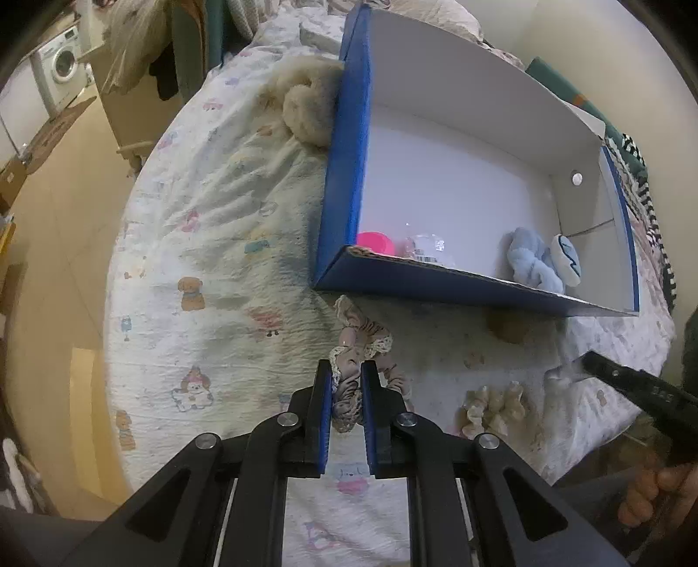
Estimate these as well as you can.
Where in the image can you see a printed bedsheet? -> (209, 262)
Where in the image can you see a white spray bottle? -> This photo doesn't show any white spray bottle.
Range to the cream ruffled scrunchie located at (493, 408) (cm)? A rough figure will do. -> 20 centimeters.
